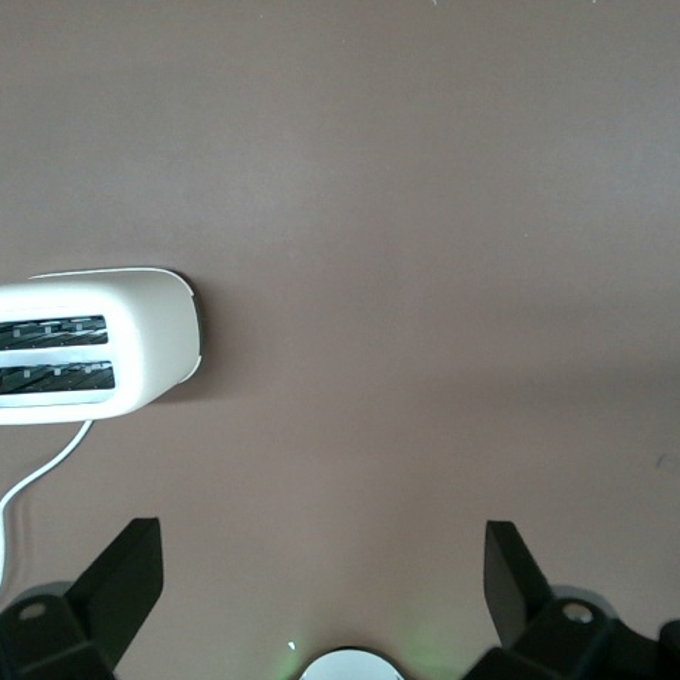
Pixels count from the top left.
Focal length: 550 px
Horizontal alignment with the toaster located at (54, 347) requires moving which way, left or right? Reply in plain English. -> Going by the photo, left.
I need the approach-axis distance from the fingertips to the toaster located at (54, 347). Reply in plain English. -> About 13.2 inches.
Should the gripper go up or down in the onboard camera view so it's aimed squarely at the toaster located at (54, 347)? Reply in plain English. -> Nudge it up.
